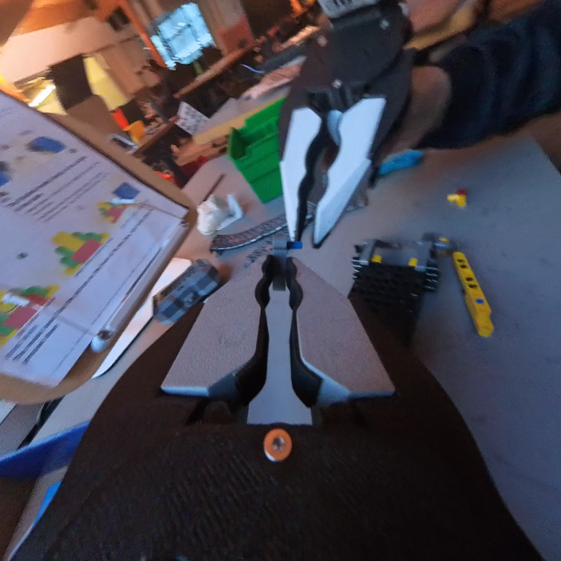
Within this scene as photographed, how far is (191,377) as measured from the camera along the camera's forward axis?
6.7 cm

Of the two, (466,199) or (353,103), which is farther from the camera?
(466,199)

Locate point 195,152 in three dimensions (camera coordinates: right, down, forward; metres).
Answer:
(-1.387, -2.070, 3.820)

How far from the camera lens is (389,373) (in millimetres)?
69

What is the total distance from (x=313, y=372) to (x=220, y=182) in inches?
26.34

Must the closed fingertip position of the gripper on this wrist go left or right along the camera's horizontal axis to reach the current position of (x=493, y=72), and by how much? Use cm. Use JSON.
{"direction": "right", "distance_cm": 17.9}

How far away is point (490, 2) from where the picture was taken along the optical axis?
3.668 feet

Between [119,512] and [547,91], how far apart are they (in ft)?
1.222

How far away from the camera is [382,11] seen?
0.158 meters

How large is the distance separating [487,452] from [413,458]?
0.492 feet

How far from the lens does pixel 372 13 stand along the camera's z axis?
0.160 m

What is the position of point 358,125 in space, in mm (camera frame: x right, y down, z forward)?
(52, -103, 156)

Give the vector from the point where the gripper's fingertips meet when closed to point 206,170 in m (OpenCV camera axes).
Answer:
(-0.241, -0.344, 0.618)

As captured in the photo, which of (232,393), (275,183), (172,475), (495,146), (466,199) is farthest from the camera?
(275,183)

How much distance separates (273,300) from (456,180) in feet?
0.882

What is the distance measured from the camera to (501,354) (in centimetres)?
16.7

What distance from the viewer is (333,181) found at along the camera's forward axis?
157 mm

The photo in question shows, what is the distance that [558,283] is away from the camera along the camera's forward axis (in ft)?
0.589

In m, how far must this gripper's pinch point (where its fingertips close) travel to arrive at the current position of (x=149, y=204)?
0.303

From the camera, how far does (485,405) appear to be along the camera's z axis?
154 mm

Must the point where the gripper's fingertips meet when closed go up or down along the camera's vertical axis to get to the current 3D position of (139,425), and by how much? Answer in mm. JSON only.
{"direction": "down", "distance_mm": 50}

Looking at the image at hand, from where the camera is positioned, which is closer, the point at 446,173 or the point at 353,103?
the point at 353,103

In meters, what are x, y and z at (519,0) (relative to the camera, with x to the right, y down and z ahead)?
(2.041, -2.387, 2.006)

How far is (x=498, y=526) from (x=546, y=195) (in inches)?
12.33

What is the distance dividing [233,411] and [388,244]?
23.7cm

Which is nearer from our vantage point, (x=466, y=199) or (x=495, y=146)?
(x=466, y=199)

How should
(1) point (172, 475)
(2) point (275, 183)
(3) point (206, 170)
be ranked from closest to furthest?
(1) point (172, 475)
(2) point (275, 183)
(3) point (206, 170)
